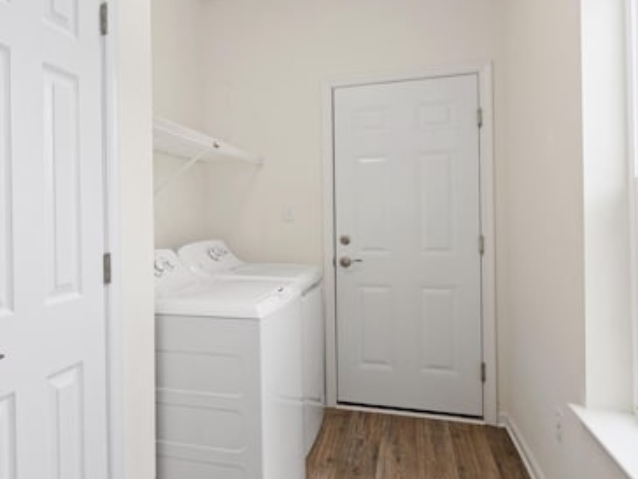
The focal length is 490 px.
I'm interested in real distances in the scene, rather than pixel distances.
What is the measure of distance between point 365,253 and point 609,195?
1.53m

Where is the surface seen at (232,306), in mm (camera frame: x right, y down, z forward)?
(-306, 227, 1661)

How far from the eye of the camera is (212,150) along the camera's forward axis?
2416 mm

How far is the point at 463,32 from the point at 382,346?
1.92m

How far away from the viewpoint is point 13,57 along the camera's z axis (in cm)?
98

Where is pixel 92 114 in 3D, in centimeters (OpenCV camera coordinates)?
(-64, -35, 128)

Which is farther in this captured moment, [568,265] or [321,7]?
[321,7]

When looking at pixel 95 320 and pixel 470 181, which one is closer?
pixel 95 320

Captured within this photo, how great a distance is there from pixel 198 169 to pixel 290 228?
28.3 inches

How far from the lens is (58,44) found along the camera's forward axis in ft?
3.72

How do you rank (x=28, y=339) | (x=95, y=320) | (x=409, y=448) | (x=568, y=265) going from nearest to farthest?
(x=28, y=339), (x=95, y=320), (x=568, y=265), (x=409, y=448)

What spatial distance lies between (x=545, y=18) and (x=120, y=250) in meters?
1.90

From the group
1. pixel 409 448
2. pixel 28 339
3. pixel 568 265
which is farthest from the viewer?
pixel 409 448

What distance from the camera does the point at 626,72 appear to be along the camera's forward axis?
1.72 m

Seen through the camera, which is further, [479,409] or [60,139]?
[479,409]

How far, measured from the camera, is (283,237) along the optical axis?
125 inches

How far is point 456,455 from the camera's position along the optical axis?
2.64 m

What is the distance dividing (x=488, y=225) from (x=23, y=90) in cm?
257

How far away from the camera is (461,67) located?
296cm

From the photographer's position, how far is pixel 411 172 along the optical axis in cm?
305

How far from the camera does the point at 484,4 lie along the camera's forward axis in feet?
9.63

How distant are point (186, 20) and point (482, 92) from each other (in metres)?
1.86

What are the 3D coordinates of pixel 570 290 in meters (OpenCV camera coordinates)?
(0.86, 0.17, 1.89)
